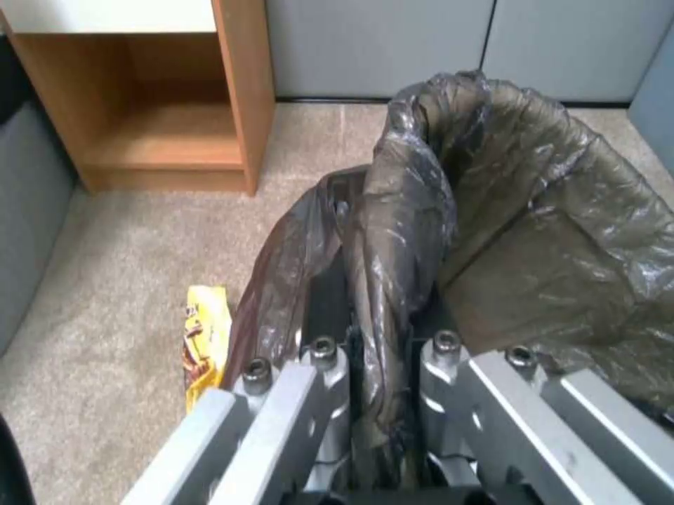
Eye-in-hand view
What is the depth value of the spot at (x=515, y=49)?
roughly 87.6 centimeters
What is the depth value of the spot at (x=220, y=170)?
roughly 79.5 centimeters
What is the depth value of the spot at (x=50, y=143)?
roughly 70.7 centimeters
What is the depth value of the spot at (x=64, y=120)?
roughly 72.7 centimeters
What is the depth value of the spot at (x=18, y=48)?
roughly 62.2 centimeters
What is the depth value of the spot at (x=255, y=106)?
roughly 79.3 centimeters
